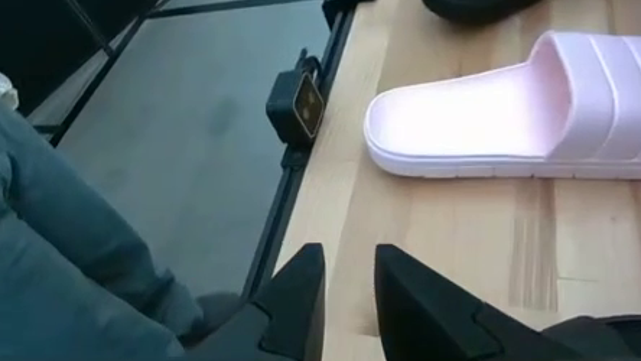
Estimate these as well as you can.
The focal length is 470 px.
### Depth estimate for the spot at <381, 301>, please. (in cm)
9.7

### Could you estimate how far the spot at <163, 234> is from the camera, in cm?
143.8

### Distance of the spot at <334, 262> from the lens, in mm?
333

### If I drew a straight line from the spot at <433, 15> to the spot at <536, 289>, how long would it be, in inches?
11.2

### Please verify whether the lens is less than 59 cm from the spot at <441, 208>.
yes

